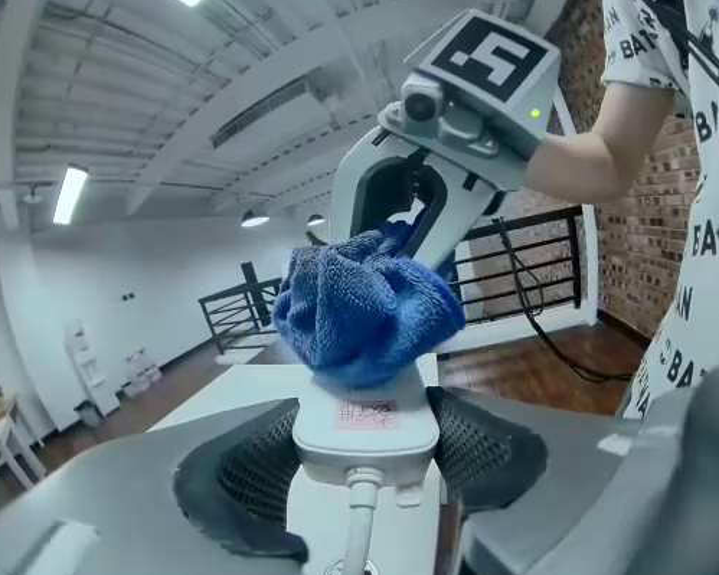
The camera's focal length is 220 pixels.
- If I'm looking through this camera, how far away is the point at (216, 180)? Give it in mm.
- about 3388 mm
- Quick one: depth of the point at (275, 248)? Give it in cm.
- about 528.3 cm
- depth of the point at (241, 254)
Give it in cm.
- about 481.7 cm
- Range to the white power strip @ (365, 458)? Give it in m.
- about 0.064 m
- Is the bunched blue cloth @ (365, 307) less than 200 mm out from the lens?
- yep
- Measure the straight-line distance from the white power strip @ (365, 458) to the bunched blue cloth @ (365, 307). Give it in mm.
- about 57 mm
